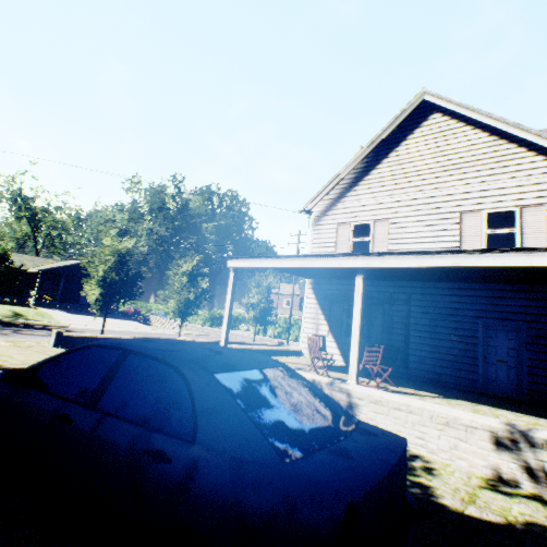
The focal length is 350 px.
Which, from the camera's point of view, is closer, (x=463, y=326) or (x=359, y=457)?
(x=359, y=457)

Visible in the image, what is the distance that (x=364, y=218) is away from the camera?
599 inches

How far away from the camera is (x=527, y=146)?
11.8m

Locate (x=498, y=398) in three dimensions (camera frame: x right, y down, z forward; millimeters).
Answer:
(6678, 3674, 10970)

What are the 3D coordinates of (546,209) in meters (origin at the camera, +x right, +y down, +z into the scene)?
(8.59, -2.04, 11.24)

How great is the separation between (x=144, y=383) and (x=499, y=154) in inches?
551

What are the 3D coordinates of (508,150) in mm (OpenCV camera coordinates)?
(8115, -4268, 12137)

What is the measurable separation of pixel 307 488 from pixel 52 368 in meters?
2.69

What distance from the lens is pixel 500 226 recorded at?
14.2 metres

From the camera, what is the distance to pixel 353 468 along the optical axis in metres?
2.22

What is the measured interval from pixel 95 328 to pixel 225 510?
3432cm

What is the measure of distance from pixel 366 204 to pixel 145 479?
1449cm

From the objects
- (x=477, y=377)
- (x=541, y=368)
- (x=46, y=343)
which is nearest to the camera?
(x=541, y=368)

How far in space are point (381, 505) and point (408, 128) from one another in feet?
50.4

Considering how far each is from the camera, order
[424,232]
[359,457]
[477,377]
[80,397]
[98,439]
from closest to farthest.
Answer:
[359,457]
[98,439]
[80,397]
[477,377]
[424,232]

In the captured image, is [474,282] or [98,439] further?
[474,282]

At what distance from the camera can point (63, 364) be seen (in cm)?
331

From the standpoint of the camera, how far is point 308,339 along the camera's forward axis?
10.5 m

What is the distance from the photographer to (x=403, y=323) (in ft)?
44.2

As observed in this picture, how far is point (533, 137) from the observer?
11377mm

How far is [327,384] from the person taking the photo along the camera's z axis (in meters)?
7.76

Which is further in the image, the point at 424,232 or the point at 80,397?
the point at 424,232

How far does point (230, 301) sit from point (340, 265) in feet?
15.1
